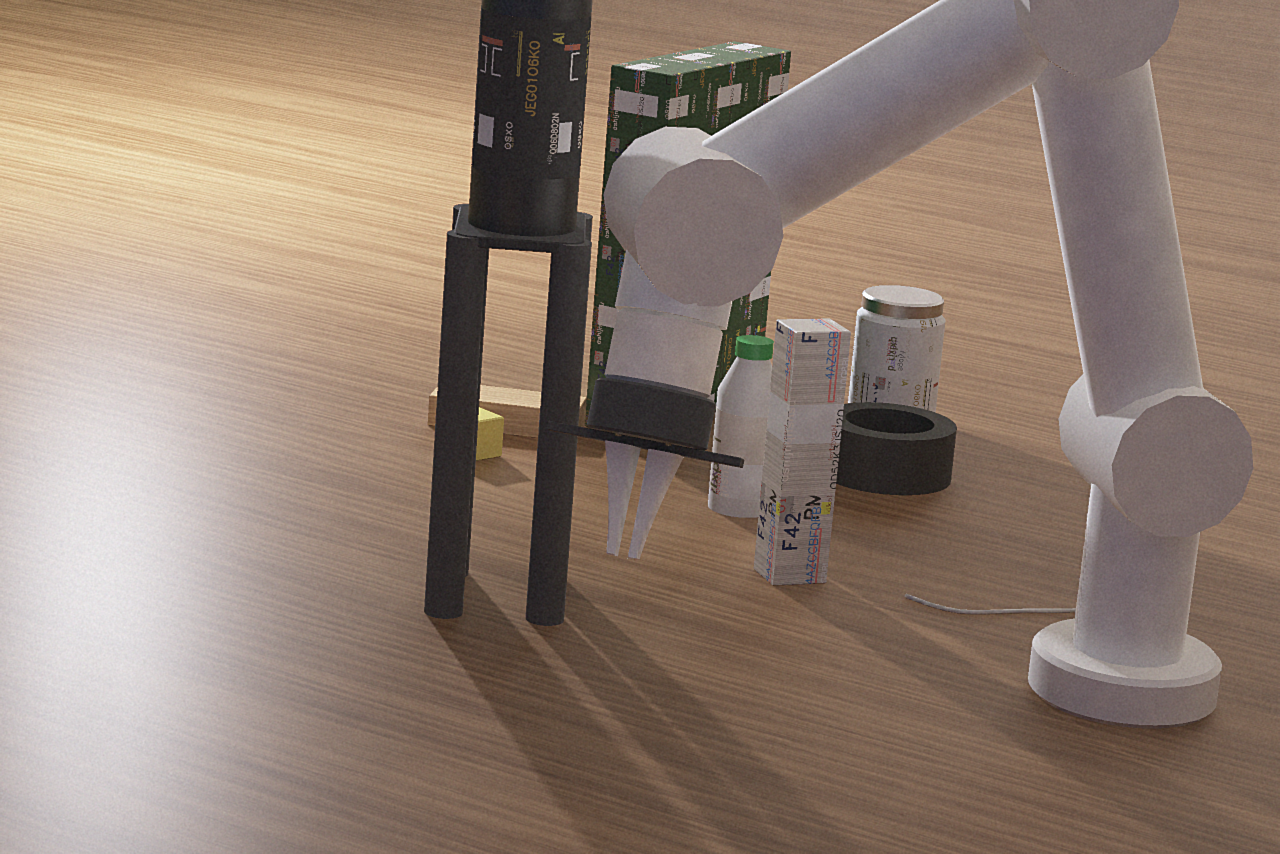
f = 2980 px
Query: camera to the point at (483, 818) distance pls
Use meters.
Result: 1.78 m
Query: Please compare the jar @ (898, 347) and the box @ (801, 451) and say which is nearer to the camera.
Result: the box
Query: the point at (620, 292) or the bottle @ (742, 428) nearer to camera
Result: the point at (620, 292)
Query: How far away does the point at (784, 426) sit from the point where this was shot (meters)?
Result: 2.21 m
